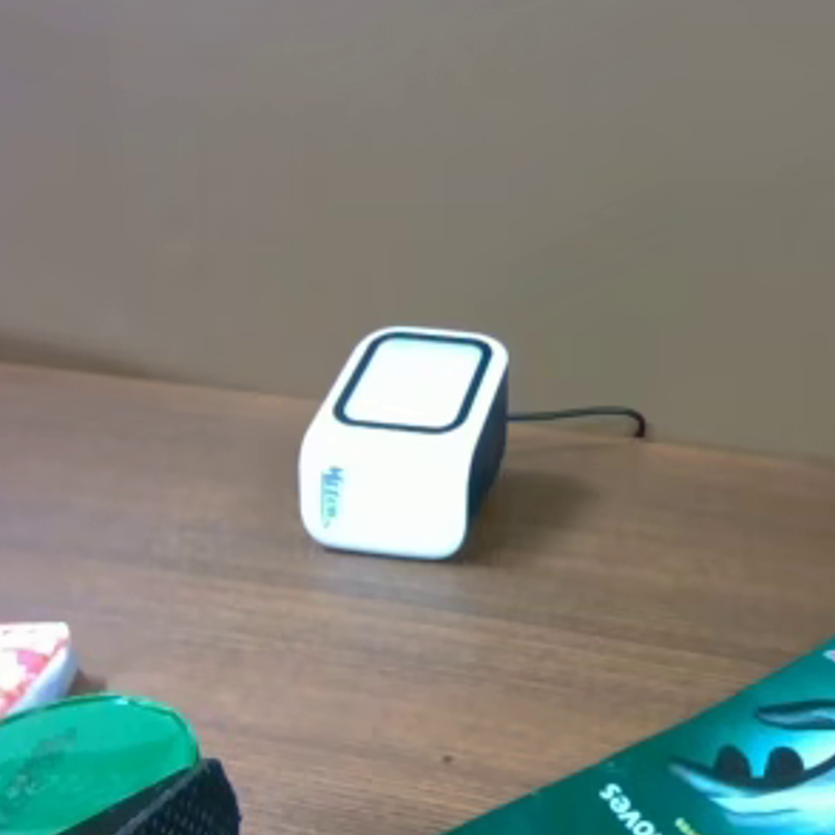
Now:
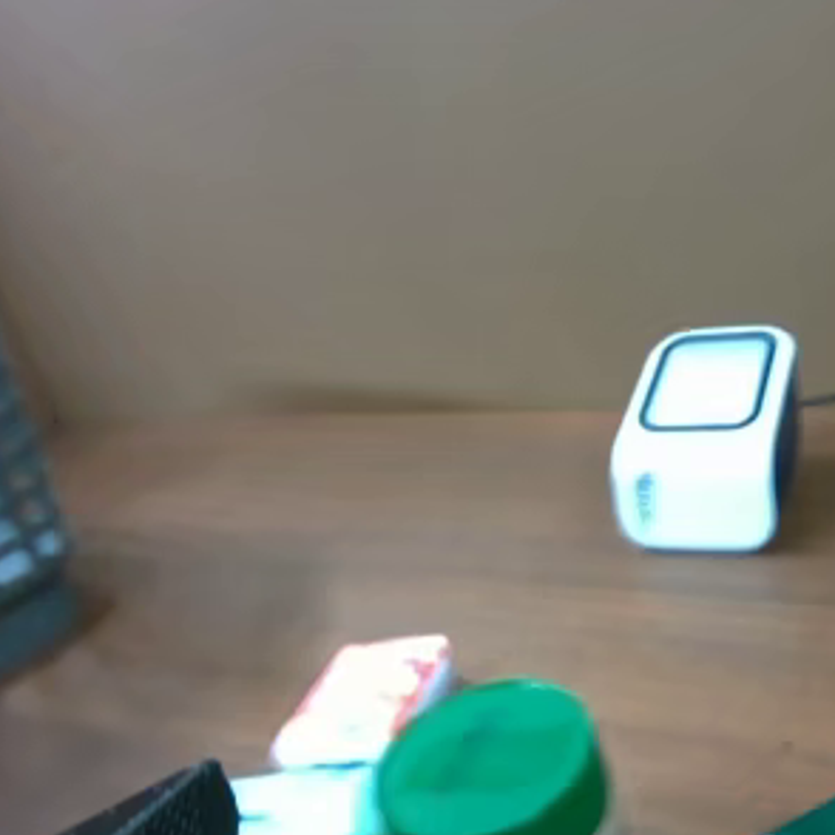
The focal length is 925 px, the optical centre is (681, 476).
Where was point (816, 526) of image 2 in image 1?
[510, 540]
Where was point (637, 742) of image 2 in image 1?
[286, 750]
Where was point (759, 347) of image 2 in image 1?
[473, 354]
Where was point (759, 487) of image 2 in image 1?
[455, 494]
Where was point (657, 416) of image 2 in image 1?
[355, 409]
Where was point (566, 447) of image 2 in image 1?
[252, 430]
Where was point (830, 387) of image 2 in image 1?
[541, 405]
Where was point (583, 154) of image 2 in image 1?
[311, 122]
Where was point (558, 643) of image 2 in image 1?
[209, 640]
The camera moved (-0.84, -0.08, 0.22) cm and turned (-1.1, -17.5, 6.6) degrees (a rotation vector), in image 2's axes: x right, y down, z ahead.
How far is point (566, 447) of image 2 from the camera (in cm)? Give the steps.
Same point in image 1: (252, 430)
Lens distortion: small
With the camera's turn undone = (252, 430) rotated by (1.1, 17.5, -6.6) degrees = (557, 447)
Parallax in x = 557 - 566 = -9 px, too small to triangulate
Depth by eye ≈ 67.0 cm
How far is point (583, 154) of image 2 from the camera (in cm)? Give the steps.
Same point in image 1: (311, 122)
Lens distortion: small
With the camera's turn undone = (311, 122) rotated by (1.1, 17.5, -6.6) degrees = (574, 155)
Parallax in x = 574 - 583 = -9 px, too small to triangulate
Depth by eye ≈ 62.8 cm
